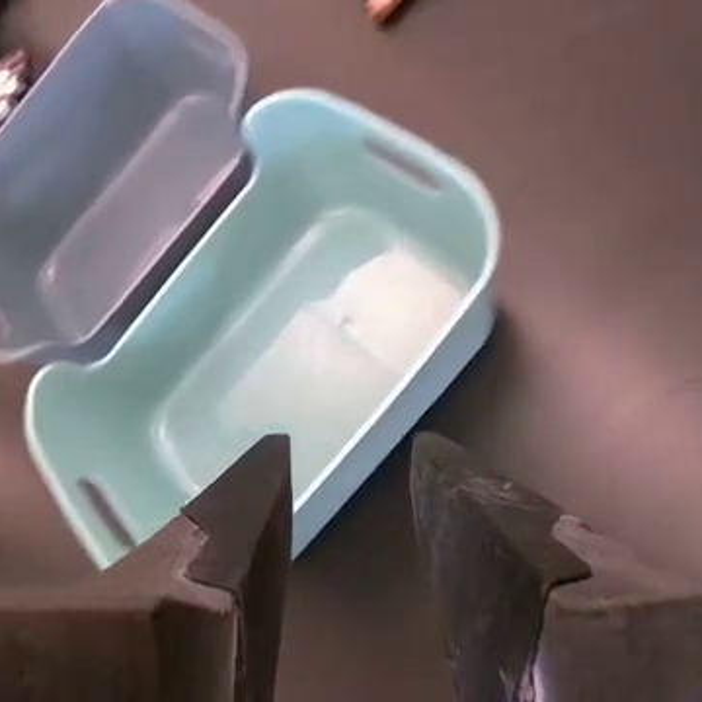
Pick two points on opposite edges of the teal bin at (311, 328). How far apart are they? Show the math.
Real span ≈ 21.0 cm
Edges: (96, 562), (431, 146)
Span in the image = √((431 − 96)² + (562 − 146)²) = 534 px
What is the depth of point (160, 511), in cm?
31.2
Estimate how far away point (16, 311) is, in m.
0.39
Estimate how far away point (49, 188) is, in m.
0.41
